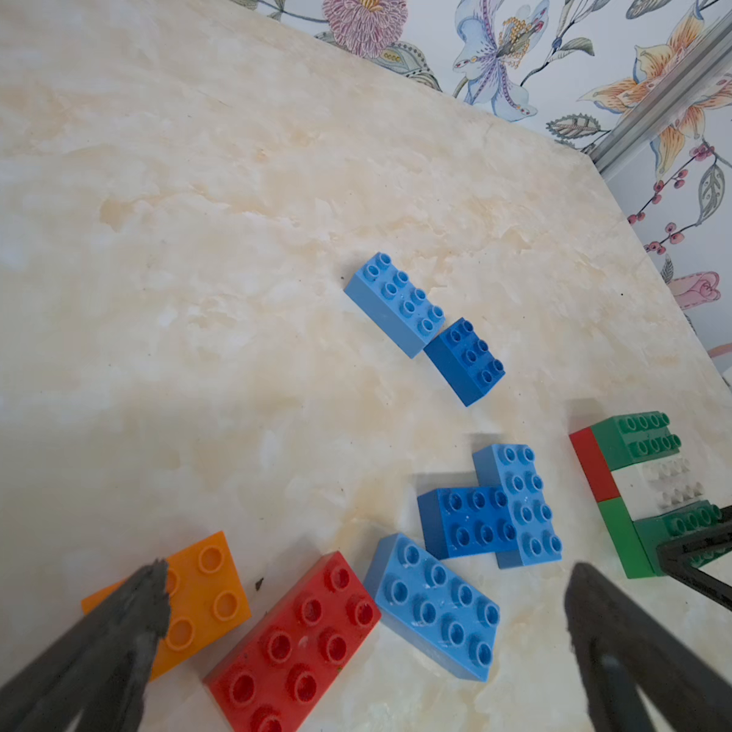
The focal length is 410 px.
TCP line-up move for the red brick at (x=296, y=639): left 2.7 centimeters / down 6.9 centimeters
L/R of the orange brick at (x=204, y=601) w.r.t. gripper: left
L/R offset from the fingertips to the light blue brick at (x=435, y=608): right 2.9 centimeters
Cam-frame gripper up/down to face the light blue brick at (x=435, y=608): down
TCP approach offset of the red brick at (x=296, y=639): 3.0 centimeters
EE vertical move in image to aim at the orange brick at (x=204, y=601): down
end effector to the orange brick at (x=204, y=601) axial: 3.1 centimeters
